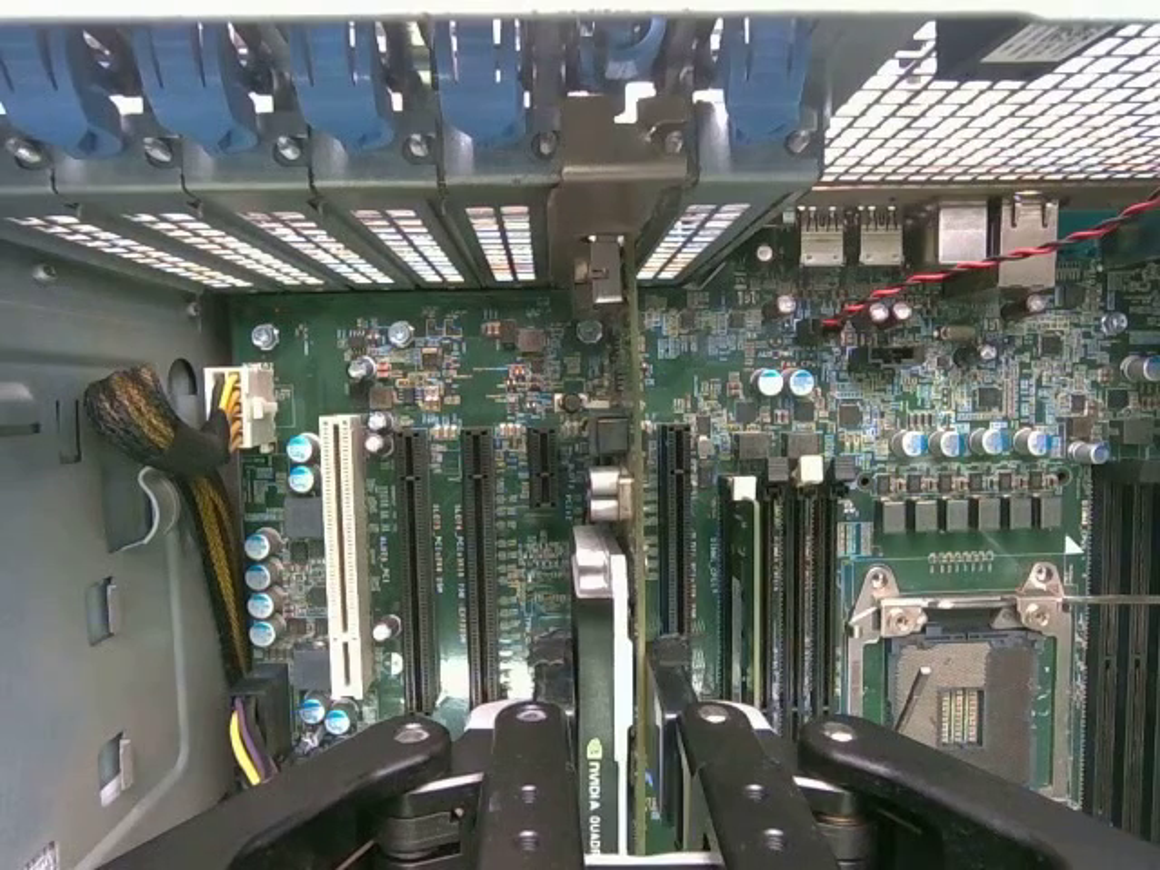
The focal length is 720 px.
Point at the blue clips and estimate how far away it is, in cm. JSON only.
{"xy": [343, 82], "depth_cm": 9.9}
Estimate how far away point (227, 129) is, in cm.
10.3
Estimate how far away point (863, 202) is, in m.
0.203
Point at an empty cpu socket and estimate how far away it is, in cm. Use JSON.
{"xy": [963, 698], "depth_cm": 23.5}
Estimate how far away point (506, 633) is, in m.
0.229
